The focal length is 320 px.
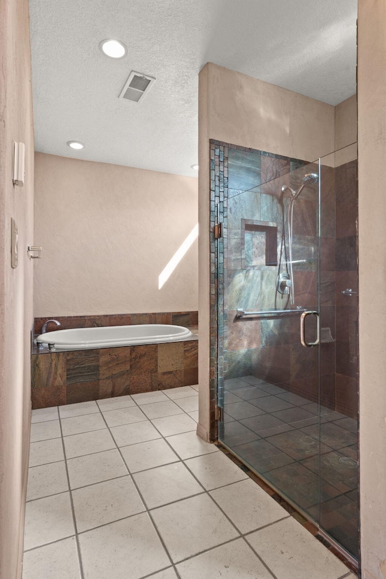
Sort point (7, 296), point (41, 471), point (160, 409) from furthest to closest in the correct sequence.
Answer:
point (160, 409) → point (41, 471) → point (7, 296)

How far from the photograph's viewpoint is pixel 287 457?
5.51 ft

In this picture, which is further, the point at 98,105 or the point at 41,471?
the point at 98,105

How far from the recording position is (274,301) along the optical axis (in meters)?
1.79

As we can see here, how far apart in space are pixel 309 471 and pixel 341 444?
0.82 feet

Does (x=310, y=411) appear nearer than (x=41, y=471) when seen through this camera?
Yes

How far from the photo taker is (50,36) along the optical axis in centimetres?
199

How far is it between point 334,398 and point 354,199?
0.88 m

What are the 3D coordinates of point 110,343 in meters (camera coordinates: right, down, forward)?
(-0.81, 0.52, 3.12)

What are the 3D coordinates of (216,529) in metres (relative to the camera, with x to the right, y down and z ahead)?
(0.11, 1.07, 1.43)

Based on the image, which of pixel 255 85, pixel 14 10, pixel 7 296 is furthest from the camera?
pixel 255 85

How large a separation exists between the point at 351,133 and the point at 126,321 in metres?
3.15

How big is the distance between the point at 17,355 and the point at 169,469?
1.16 m

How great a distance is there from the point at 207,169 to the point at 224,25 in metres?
0.79

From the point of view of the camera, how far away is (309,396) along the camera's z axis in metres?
1.58

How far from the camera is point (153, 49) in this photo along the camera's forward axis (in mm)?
2082

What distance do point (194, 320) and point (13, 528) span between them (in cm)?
362

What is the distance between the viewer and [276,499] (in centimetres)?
164

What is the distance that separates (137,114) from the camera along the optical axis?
2.87 m

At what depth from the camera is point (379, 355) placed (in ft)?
3.52

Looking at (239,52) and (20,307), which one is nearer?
(20,307)

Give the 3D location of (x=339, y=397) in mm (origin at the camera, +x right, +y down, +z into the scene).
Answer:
(665, 492, 1463)

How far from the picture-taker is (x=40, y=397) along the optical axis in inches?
112
